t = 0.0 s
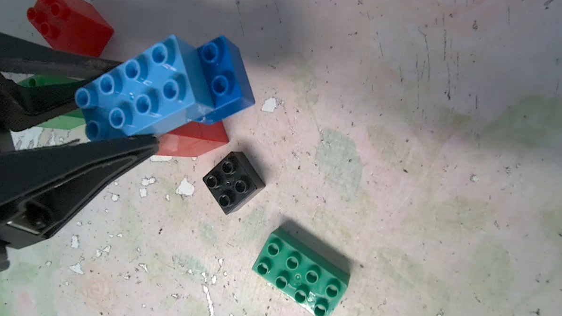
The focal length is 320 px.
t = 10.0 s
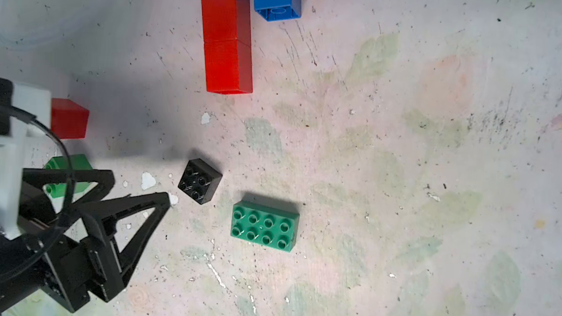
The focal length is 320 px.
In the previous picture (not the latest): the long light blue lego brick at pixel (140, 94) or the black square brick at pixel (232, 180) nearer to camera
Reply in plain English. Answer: That would be the long light blue lego brick.
